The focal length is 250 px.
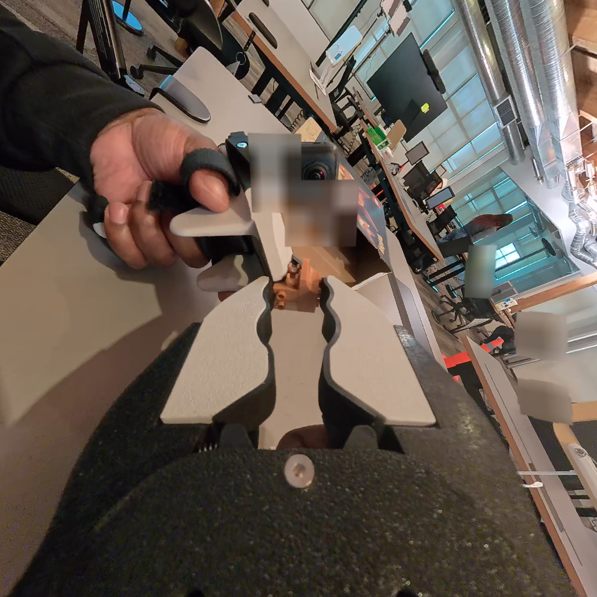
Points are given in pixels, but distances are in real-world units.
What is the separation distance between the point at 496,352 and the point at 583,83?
4557 mm

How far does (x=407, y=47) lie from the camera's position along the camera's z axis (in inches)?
172.27

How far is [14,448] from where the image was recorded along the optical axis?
0.124 meters

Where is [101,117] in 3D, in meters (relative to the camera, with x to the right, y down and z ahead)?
(-0.133, -0.122, 0.169)

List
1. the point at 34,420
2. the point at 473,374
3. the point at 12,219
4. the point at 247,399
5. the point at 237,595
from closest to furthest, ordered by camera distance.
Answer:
the point at 237,595 → the point at 247,399 → the point at 34,420 → the point at 12,219 → the point at 473,374

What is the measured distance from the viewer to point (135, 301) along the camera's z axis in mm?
194

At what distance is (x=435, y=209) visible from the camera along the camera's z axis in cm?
485.9

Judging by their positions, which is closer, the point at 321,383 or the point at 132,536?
the point at 132,536

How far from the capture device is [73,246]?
182 mm

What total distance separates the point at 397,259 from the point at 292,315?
593 mm

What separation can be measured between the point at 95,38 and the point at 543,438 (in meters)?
2.976

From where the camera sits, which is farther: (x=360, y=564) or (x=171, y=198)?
(x=171, y=198)

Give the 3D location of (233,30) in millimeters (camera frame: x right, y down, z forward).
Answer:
(-840, -3438, 3214)

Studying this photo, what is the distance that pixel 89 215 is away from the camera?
0.200 m

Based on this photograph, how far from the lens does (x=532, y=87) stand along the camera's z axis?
4213 millimetres

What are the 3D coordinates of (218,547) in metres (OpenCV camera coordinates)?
(-0.013, 0.040, 0.040)

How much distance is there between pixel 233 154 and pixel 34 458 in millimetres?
199

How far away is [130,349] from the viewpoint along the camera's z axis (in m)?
0.177

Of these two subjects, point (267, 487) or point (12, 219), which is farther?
point (12, 219)

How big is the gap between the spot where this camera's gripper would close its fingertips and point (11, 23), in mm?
242

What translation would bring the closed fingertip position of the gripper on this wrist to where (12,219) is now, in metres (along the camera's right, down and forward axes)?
(-0.968, -0.257, 0.705)

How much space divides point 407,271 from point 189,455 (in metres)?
0.845

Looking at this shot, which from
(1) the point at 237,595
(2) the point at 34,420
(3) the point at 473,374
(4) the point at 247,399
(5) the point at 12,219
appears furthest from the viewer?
(3) the point at 473,374

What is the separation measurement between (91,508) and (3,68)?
24.8 cm

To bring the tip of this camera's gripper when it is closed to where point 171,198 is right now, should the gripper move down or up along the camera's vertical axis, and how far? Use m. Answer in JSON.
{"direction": "up", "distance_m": 0.056}

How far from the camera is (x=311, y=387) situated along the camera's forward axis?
28.1 centimetres

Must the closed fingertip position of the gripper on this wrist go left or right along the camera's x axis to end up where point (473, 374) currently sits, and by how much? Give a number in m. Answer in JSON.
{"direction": "right", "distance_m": 1.090}
